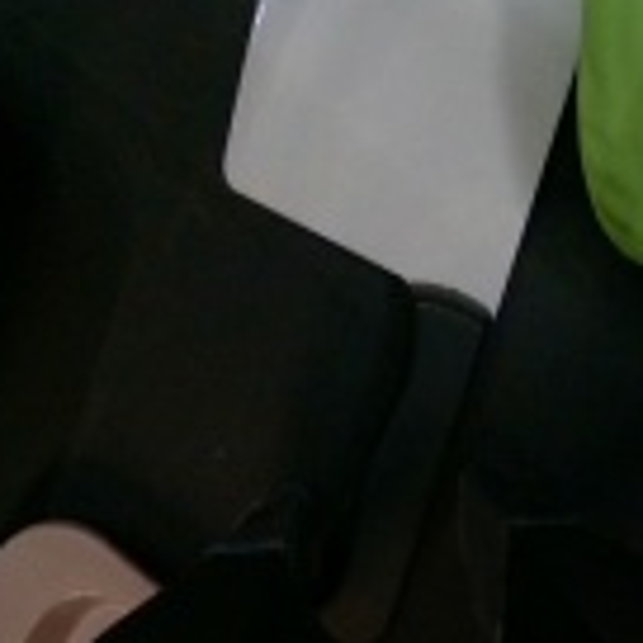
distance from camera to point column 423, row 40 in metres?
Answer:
about 0.126 metres
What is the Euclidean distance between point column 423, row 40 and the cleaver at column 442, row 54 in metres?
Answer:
about 0.004 metres
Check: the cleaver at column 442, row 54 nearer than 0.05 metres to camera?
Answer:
nope
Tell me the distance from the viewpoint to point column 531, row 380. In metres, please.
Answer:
about 0.132 metres
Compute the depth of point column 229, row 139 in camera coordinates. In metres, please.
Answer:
about 0.133 metres
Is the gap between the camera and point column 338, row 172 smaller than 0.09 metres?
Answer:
nope
